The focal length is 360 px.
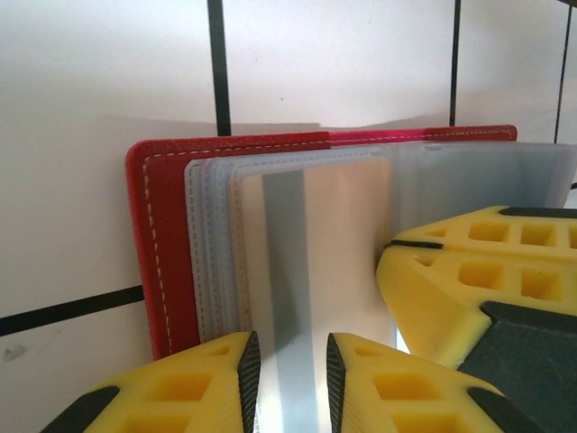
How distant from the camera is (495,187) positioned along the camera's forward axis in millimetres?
129

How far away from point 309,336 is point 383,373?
0.122ft

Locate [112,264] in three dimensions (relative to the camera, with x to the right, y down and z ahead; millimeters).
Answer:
(-40, 11, 82)

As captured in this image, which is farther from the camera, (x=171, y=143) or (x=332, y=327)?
(x=332, y=327)

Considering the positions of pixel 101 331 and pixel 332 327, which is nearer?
pixel 101 331

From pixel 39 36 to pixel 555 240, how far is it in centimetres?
13.1

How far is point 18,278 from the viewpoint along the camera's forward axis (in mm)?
73

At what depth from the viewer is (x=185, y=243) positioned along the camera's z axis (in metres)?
0.08

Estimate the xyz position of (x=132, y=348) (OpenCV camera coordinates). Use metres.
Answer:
(-0.038, 0.032, 0.088)

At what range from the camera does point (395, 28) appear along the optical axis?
0.12 m

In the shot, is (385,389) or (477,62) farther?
(477,62)

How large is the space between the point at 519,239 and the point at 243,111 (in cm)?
8.4

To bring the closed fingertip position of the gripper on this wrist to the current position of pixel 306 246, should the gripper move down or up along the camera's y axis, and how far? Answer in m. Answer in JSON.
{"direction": "up", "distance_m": 0.027}

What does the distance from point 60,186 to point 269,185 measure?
0.148 feet

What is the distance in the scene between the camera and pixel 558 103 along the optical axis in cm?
19.4

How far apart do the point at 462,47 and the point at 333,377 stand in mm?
134

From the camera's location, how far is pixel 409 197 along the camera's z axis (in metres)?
0.12

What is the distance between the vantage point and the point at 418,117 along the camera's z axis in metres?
0.13

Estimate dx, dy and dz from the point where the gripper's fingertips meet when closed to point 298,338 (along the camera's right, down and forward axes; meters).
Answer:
(0.002, 0.000, 0.008)

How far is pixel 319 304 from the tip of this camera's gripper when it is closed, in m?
0.02

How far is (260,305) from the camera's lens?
0.09 meters

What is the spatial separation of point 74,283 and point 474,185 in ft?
0.42

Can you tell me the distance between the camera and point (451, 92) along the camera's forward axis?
0.463 ft

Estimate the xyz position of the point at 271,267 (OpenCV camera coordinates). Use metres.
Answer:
(-0.004, 0.012, 0.092)

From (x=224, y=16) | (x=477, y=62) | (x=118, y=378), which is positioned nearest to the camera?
(x=118, y=378)

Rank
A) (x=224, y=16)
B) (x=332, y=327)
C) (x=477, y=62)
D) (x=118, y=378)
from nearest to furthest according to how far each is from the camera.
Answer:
(x=118, y=378) → (x=224, y=16) → (x=332, y=327) → (x=477, y=62)

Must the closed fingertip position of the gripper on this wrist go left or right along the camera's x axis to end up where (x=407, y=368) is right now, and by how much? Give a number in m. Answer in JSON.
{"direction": "right", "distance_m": 0.022}
